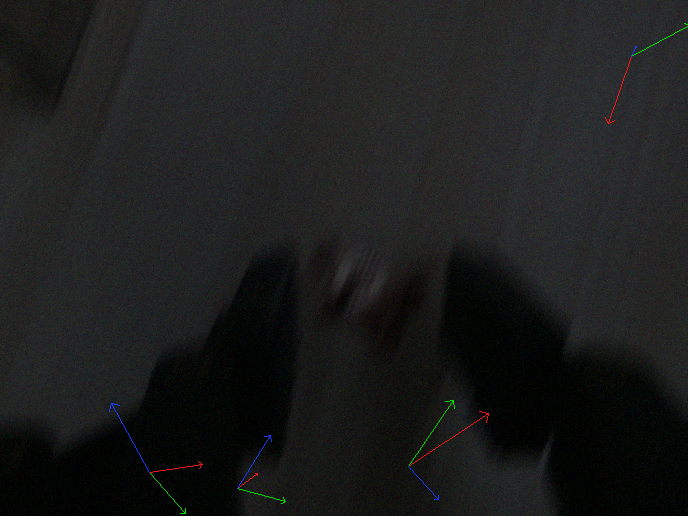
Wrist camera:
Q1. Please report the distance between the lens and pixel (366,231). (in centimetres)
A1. Pixel (366,231) sits about 12 cm away.

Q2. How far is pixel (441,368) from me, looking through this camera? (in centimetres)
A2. The depth is 11 cm.

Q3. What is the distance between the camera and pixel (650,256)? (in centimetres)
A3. Its depth is about 12 cm.

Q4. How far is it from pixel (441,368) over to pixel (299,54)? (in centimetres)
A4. I get 9 cm.

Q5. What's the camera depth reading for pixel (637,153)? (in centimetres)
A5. Pixel (637,153) sits about 12 cm away.

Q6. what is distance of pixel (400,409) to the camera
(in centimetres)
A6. It's roughly 11 cm from the lens.

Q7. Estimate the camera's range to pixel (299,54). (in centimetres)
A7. Its depth is about 12 cm.

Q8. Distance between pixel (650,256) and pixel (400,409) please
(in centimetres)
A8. 7 cm

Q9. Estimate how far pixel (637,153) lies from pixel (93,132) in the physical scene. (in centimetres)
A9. roughly 14 cm

